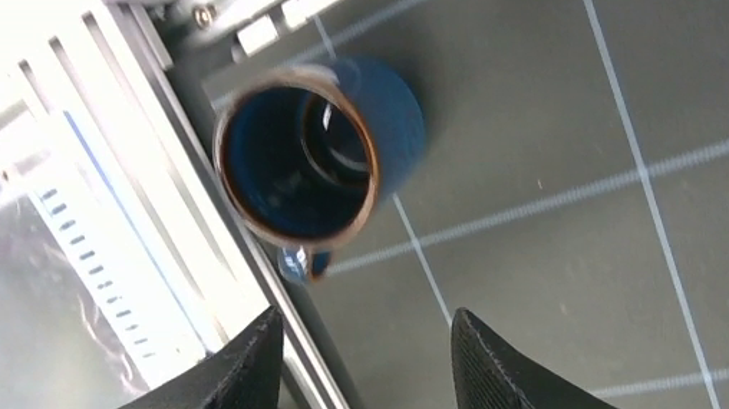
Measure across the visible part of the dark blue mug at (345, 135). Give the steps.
True size ~ 8.6 cm
Edges: (238, 212), (409, 89)
Size in pixels = sqrt((409 - 238)**2 + (212 - 89)**2) = 211 px
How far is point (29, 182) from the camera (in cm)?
35.3
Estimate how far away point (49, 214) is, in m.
0.36
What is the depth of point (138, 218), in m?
0.34
